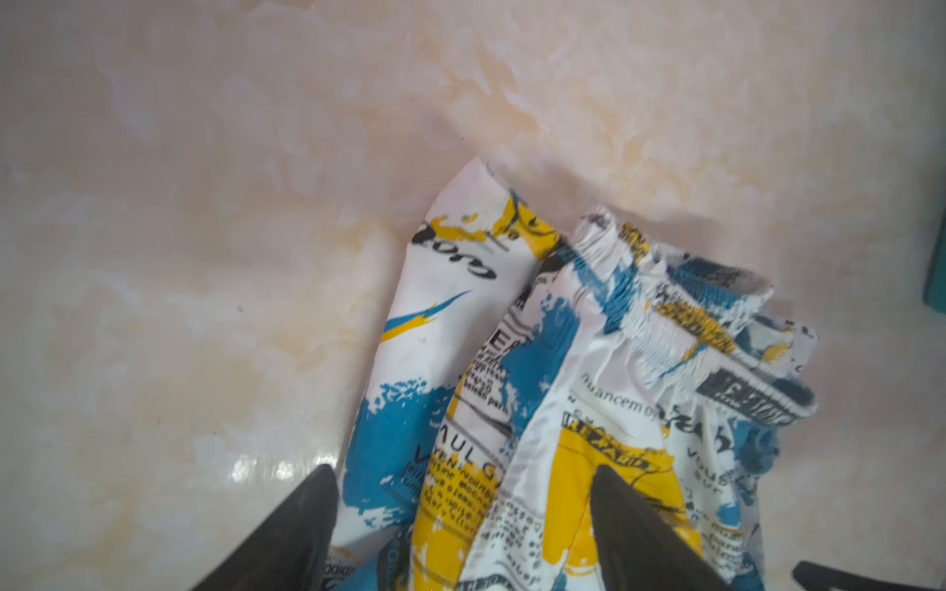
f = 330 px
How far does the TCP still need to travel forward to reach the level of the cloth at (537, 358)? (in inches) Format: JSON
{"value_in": 2}
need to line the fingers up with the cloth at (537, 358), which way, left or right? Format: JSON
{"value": "right"}
